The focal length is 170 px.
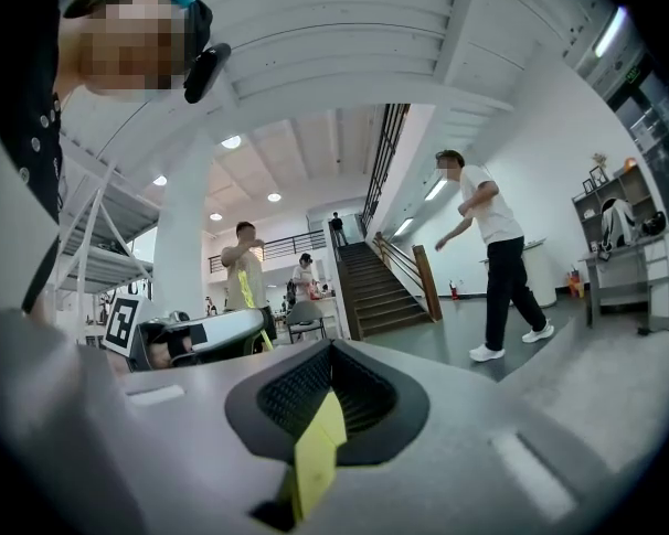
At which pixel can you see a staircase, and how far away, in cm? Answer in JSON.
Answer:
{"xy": [386, 284], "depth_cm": 368.7}

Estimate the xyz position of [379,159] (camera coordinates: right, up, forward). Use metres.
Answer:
(1.044, 2.510, 3.367)

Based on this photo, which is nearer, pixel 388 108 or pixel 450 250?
pixel 388 108

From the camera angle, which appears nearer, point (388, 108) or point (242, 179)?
point (388, 108)

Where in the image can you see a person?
(492,255)

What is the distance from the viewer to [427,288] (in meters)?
2.447

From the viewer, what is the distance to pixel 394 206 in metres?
3.382

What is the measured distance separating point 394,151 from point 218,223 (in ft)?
27.682

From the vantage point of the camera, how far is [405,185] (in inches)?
103.06

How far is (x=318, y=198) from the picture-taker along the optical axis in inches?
280.81

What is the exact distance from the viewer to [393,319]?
9.033 feet

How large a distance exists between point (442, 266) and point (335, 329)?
3085 millimetres

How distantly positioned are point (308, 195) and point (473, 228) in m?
6.516

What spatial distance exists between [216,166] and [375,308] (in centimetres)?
711.2

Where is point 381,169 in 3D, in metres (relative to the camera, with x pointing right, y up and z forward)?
(1.109, 2.309, 3.477)

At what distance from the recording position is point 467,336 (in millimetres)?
1472

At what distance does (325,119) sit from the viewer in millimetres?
4234

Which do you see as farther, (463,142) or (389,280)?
(389,280)

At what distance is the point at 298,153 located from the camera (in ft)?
18.090
